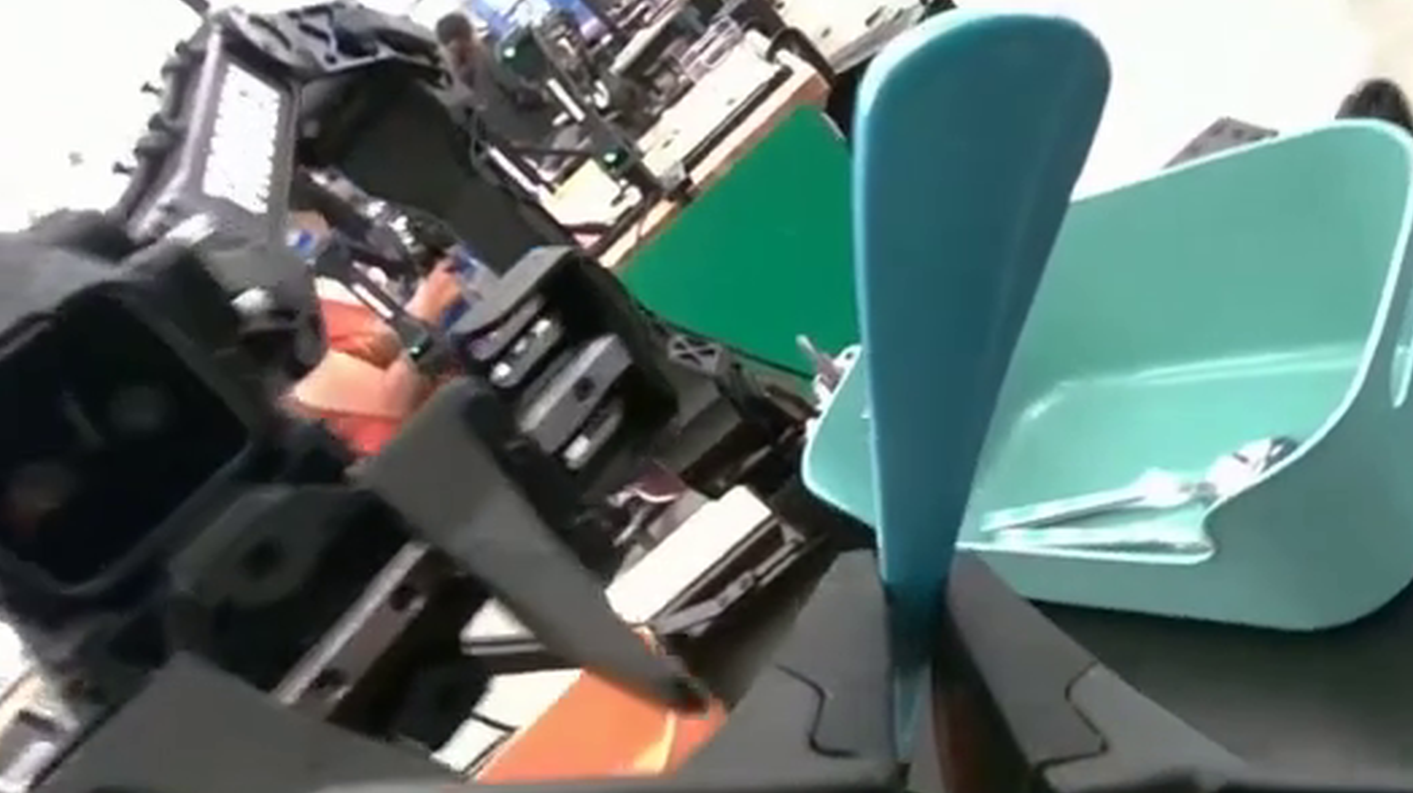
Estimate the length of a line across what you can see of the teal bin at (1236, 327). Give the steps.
Physical size: about 20.5 cm
Edge pixels: (1190, 615), (1254, 147)
Size in the image = sqrt((1254 - 1190)^2 + (615 - 147)^2) = 472 px
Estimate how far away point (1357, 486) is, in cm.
29.0
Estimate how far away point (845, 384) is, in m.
0.52
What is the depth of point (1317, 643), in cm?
35.0
